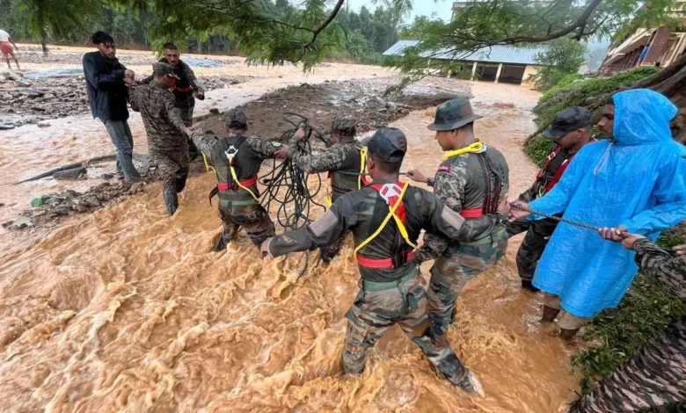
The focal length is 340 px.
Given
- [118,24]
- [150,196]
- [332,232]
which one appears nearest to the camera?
[332,232]

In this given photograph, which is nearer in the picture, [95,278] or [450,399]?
[450,399]

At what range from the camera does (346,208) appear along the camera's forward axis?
6.16 feet

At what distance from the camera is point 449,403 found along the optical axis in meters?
2.49

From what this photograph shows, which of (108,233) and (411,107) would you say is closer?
(108,233)

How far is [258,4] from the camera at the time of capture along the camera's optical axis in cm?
729

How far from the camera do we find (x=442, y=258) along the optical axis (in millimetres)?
2574

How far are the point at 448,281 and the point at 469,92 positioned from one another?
67.3ft

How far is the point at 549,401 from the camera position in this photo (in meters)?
2.53

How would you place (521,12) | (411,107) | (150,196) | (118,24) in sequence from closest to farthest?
(150,196) < (521,12) < (411,107) < (118,24)

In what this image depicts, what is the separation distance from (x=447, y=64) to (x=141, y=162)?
935 centimetres

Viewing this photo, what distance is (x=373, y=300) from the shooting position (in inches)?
85.4

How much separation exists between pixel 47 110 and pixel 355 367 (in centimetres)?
1221

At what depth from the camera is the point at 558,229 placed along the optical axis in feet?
8.70

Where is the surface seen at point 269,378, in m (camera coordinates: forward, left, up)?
(2.66, 0.58, -1.36)

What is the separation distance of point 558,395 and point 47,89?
16482 mm

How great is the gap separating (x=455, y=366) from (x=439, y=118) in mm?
1808

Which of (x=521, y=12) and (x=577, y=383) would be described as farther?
(x=521, y=12)

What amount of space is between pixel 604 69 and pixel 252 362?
30.7 metres

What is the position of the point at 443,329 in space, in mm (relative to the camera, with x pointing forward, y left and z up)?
(2570, -772, -947)

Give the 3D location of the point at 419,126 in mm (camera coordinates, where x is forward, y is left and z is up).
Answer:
(11297, -2562, 2710)

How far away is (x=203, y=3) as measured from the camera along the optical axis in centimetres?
611

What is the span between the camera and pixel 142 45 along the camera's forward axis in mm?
31672
